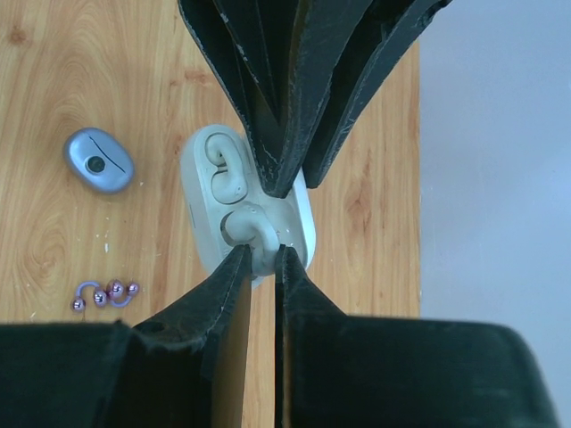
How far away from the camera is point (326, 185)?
531 millimetres

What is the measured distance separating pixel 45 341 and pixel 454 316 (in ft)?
2.09

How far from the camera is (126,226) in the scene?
36.3 cm

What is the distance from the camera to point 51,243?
0.32 metres

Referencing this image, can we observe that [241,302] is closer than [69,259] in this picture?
Yes

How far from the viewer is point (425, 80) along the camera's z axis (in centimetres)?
69.1

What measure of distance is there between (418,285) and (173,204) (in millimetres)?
434

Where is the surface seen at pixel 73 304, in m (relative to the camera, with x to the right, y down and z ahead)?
(-0.183, 0.078, 0.323)

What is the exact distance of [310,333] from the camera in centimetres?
3.3

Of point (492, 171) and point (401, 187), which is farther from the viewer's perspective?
point (401, 187)

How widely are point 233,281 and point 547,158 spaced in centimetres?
56.2

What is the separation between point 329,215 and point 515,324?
28.9 cm

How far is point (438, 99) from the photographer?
2.178 feet

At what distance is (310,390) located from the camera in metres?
0.03

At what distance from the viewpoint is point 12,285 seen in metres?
0.30

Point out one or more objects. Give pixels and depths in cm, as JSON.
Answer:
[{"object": "white case", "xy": [197, 205], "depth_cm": 15.4}, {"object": "white bud", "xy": [254, 230], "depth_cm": 14.5}]

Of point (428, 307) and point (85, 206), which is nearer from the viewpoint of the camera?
point (85, 206)

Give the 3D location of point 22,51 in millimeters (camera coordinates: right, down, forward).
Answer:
(-229, -142, 323)
